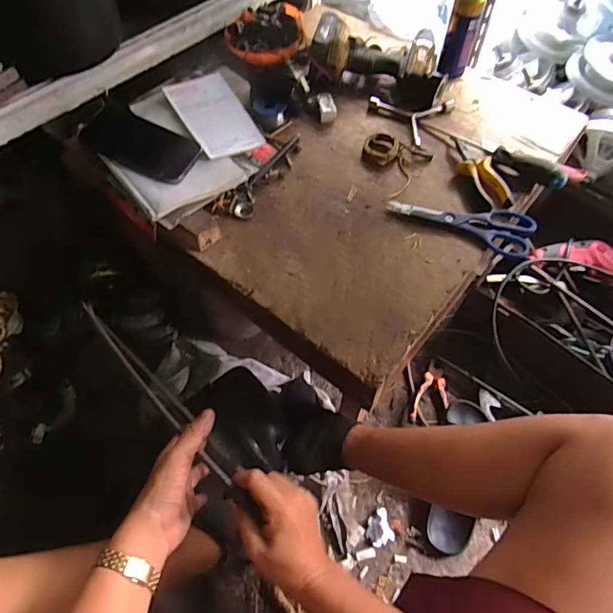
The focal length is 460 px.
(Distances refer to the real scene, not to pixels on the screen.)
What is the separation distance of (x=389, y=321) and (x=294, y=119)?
1.334 feet

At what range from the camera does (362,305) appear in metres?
0.597

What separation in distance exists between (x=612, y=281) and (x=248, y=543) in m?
0.781

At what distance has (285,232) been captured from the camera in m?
0.655

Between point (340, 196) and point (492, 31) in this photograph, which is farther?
point (492, 31)

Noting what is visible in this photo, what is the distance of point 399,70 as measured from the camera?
0.785 meters

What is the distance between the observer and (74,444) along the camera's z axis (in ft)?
2.701

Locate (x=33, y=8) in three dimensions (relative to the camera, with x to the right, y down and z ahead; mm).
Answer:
(-366, -400, 612)

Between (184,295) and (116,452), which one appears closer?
(116,452)

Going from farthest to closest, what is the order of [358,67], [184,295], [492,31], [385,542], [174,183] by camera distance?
[492,31], [184,295], [358,67], [385,542], [174,183]

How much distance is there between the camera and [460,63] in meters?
0.826

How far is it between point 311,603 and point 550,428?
12.12 inches

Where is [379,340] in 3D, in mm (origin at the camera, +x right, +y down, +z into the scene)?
(90, 42, 569)

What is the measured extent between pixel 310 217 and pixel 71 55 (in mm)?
416

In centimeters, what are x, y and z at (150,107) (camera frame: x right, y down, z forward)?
(-23.6, -30.1, 69.0)

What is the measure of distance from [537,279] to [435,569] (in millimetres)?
529

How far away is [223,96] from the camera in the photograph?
721mm

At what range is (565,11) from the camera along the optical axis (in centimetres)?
92.0

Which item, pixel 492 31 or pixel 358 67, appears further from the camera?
pixel 492 31

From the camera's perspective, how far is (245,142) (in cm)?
70.0

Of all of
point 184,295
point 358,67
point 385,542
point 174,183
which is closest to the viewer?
point 174,183

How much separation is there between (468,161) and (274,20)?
0.419 m

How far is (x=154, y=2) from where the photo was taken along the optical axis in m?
0.744
